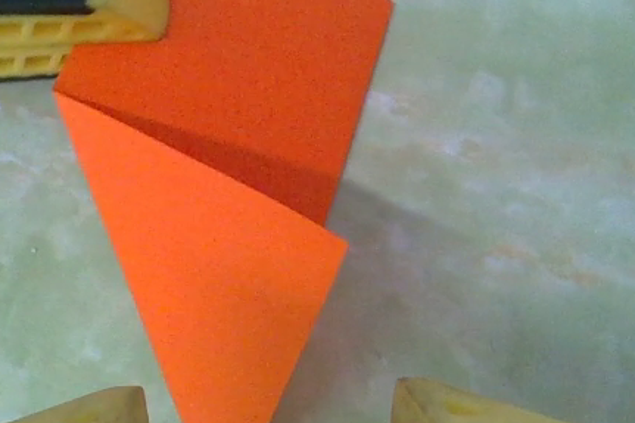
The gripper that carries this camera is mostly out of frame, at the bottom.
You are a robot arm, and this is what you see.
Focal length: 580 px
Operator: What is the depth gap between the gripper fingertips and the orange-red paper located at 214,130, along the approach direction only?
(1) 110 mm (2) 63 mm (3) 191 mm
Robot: 1
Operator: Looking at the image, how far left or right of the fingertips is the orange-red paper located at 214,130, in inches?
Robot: left 0.6 in
